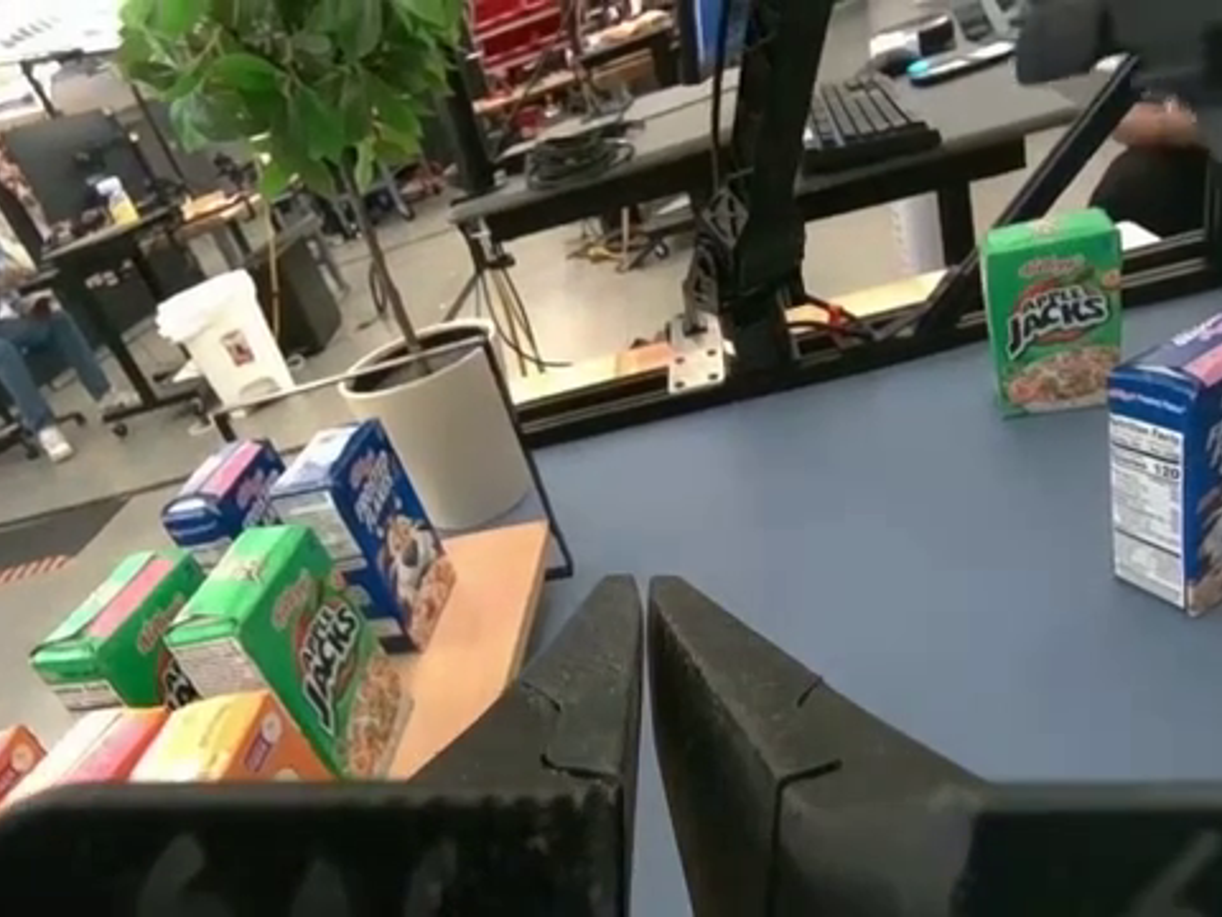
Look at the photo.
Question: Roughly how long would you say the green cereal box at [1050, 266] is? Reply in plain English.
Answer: Tip to tip, the green cereal box at [1050, 266] measures about 12.7 cm.

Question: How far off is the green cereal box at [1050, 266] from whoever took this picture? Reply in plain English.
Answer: In this image, the depth of the green cereal box at [1050, 266] is roughly 50.4 cm.

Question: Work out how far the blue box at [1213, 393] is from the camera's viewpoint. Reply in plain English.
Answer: Along the camera's viewing axis, the blue box at [1213, 393] is 33.4 cm out.

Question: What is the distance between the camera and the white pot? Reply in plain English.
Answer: In this image, the depth of the white pot is roughly 60.6 cm.

